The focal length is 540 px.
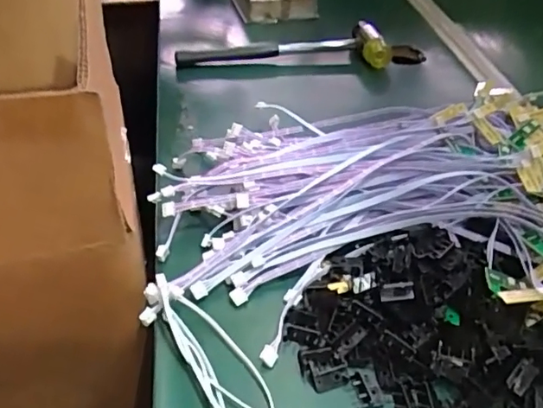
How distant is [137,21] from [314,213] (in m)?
0.752

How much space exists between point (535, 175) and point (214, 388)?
12.43 inches

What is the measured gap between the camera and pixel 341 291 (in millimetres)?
399

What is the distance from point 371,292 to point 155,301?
160 millimetres

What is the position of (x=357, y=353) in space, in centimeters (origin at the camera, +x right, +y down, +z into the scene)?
(5.9, 10.2, 36.7)

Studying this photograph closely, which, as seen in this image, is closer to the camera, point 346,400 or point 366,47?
point 346,400

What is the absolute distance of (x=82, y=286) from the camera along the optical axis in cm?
38.5

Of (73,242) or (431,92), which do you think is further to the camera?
(431,92)

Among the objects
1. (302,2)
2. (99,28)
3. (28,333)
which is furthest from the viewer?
(302,2)

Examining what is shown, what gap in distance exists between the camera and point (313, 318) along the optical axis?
39.1cm

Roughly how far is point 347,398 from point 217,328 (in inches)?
3.97

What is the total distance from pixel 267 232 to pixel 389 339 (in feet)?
0.411

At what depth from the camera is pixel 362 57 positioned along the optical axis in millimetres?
704

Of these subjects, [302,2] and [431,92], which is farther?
[302,2]

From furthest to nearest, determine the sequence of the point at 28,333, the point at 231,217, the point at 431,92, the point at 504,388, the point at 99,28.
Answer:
the point at 431,92
the point at 99,28
the point at 231,217
the point at 28,333
the point at 504,388

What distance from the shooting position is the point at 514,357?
1.182ft

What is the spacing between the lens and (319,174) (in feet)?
1.500

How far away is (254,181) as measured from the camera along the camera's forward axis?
17.98 inches

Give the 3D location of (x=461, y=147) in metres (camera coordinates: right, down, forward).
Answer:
(0.173, -0.052, 0.491)

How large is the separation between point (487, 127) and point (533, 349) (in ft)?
0.739

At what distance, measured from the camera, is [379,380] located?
0.358 m

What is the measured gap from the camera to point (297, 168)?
1.517 feet

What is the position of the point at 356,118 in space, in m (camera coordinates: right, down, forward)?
(0.090, -0.090, 0.570)
